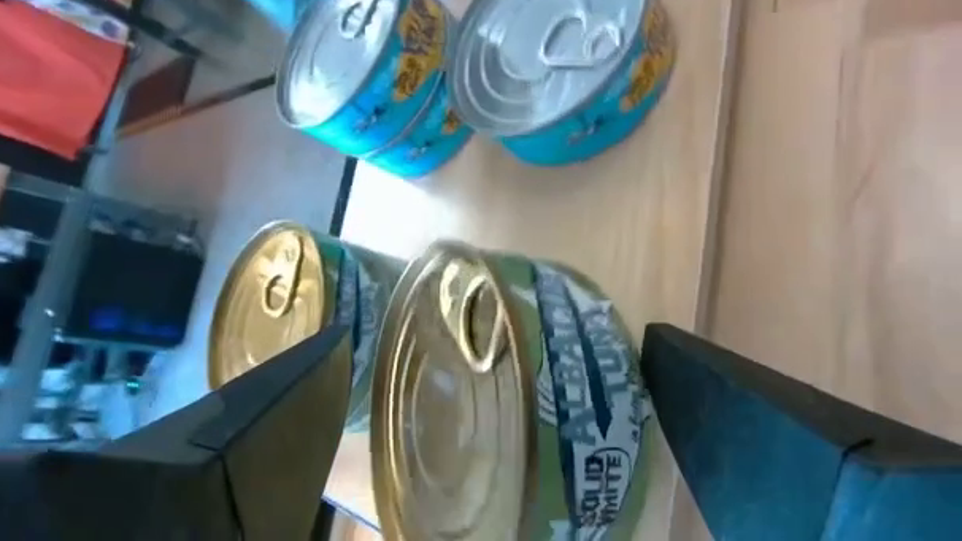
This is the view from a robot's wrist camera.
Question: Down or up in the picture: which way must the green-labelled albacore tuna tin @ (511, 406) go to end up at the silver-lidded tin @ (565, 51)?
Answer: up

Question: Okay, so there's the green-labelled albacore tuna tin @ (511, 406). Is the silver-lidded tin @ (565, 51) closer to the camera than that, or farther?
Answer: farther

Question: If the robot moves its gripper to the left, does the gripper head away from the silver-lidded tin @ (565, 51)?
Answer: yes

